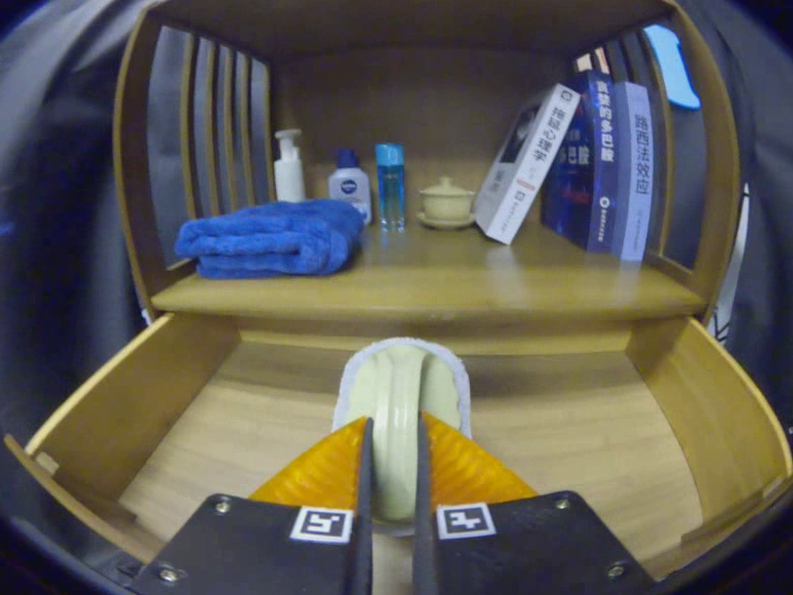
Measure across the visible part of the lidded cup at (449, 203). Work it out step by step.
Actual span ≈ 7.2 cm
Opposite edges: (420, 200), (472, 207)
Span in the image = √((472 − 420)² + (207 − 200)²) = 52 px
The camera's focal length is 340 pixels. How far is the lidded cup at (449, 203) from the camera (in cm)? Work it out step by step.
Distance from the camera = focal length × actual span / span in the image = 340 × 7.2 / 52 = 47.1 cm
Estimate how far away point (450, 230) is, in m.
0.463
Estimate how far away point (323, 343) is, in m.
0.389
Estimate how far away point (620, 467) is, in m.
0.195
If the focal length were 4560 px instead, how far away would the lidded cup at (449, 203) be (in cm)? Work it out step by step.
Distance from the camera = focal length × actual span / span in the image = 4560 × 7.2 / 52 = 631.4 cm
